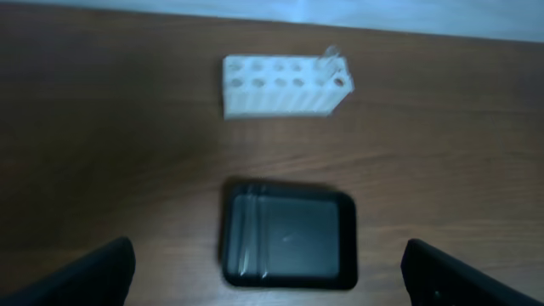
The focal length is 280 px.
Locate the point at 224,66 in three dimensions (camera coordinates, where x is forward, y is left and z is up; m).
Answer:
(0.378, 0.057, 0.119)

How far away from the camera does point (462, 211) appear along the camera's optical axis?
0.473 metres

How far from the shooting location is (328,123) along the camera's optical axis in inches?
18.83

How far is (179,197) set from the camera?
0.400 metres

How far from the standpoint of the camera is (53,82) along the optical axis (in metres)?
0.416

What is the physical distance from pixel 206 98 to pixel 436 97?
44.0cm

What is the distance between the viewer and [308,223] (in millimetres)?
418

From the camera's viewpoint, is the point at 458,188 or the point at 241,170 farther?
the point at 458,188

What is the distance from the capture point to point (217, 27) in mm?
494

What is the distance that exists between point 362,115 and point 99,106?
43.4 cm

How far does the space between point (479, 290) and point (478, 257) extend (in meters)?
0.514

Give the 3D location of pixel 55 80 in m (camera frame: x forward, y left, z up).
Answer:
(0.418, 0.322, 0.113)

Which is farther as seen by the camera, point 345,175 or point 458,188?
point 458,188

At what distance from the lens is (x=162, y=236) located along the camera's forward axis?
1.249ft

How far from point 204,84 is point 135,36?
0.470 ft

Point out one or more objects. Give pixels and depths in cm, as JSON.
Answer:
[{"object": "rack", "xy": [285, 85], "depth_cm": 38.6}]

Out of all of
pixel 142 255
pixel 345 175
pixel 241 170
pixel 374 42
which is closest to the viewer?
pixel 142 255

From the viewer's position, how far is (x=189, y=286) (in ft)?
1.207
